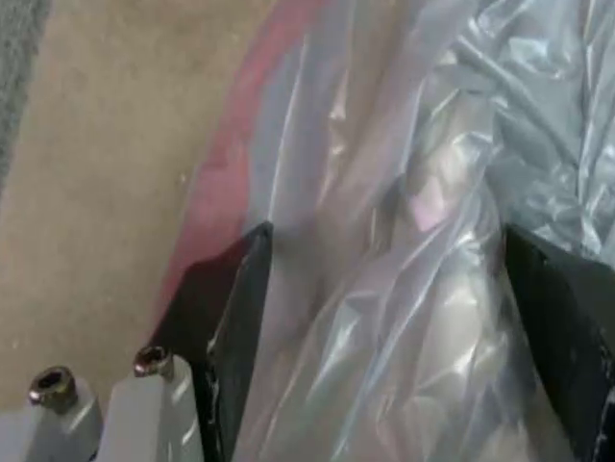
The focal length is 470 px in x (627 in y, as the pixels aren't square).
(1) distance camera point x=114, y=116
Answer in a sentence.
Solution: The depth is 419 millimeters.
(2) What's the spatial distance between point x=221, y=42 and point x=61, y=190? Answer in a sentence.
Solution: I get 168 millimeters.
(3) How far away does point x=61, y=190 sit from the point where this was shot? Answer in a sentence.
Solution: I'd say 396 millimeters.
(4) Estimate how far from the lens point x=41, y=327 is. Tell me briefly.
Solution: Maybe 362 millimeters.
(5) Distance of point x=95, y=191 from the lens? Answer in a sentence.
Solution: I'd estimate 398 millimeters.
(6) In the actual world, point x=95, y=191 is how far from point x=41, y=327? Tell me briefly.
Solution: 89 millimeters or so.
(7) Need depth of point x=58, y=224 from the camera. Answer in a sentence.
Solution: The depth is 387 millimeters.
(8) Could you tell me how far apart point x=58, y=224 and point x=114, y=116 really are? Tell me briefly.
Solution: 83 millimeters or so.
